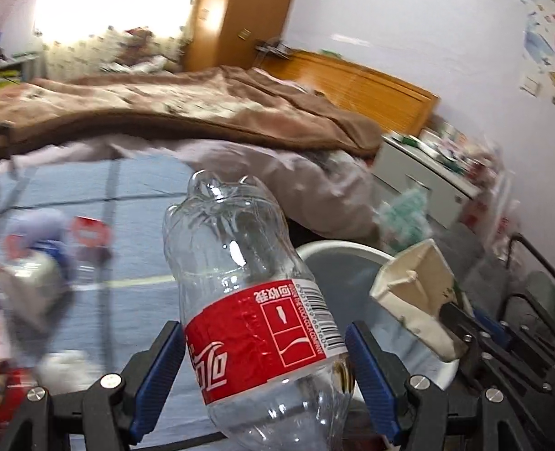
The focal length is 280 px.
Q: Is the point at column 446, row 68 further away from the camera than the point at column 243, row 244? (yes/no)
A: yes
Q: distance camera the point at column 277, row 438
[cm] A rough figure will do. Number only.
A: 7
Q: distance from camera to the point at column 350, row 88? [cm] A rough figure will do. Number only.
A: 144
